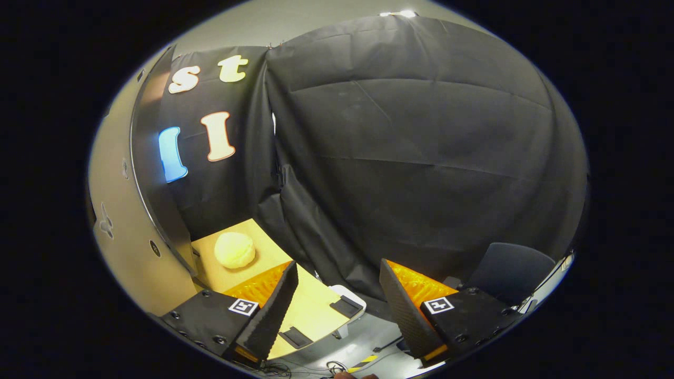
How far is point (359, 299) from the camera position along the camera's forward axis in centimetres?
100.4

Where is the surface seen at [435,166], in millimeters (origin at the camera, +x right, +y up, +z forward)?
(329, 104, 492)

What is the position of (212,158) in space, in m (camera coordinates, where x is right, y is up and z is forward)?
(-0.652, 0.208, 0.681)

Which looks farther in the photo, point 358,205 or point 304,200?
point 304,200

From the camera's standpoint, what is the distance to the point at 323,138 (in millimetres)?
659

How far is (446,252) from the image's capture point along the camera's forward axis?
1.888 feet

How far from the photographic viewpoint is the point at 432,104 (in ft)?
1.379

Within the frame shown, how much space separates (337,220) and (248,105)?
0.910 metres

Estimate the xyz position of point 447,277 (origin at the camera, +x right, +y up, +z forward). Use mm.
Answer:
(541, -469, 599)

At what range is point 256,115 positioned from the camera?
792 mm

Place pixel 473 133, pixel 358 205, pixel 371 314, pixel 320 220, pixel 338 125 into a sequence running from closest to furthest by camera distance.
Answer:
pixel 473 133 → pixel 338 125 → pixel 358 205 → pixel 320 220 → pixel 371 314

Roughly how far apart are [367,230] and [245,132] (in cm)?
89.3

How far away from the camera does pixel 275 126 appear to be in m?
0.822

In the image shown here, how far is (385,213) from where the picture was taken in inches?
25.73

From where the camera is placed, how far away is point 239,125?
763mm

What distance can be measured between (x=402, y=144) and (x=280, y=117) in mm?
621

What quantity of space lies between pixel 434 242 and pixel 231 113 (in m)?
1.245

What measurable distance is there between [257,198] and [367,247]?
0.690m

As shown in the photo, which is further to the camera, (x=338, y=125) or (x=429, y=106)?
(x=338, y=125)

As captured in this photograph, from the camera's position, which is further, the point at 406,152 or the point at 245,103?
the point at 245,103

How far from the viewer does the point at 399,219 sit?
2.086 feet

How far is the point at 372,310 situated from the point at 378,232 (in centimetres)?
115.5

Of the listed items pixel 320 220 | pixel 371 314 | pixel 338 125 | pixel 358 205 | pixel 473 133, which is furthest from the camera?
pixel 371 314
